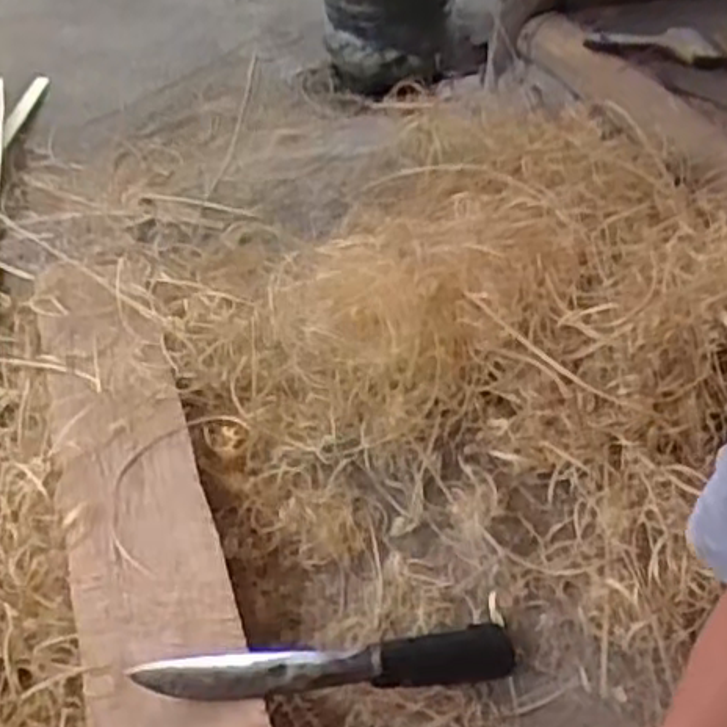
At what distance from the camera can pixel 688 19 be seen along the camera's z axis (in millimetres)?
1350

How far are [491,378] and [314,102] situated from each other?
0.793 meters

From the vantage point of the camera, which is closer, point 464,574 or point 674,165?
point 464,574

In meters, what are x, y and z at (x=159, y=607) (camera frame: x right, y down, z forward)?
(-0.162, 0.194, 0.789)

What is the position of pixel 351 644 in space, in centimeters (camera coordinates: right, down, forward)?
(-1.0, 24.4, 85.1)

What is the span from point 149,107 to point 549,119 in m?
0.772

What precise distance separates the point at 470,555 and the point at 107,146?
0.926 m

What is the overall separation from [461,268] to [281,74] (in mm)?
827

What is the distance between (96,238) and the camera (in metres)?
1.219

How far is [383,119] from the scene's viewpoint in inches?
58.42

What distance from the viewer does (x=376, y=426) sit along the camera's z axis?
98.8 cm

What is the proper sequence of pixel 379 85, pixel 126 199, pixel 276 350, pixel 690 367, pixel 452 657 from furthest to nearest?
pixel 379 85
pixel 126 199
pixel 276 350
pixel 690 367
pixel 452 657

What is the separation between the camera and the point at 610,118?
44.77 inches

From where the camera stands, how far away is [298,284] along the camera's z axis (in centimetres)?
103.4

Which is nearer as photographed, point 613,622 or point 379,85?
point 613,622

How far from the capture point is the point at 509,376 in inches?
38.92

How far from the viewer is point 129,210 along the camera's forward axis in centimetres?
126.7

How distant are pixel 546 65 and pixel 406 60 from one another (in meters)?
0.392

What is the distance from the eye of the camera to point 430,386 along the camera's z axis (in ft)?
3.369

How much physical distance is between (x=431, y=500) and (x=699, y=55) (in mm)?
754

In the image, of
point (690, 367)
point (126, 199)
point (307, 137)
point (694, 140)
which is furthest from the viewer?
point (307, 137)

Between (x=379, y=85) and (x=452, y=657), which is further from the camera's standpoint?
(x=379, y=85)

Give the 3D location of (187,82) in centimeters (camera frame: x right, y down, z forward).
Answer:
(-30.4, -48.6, 165.1)
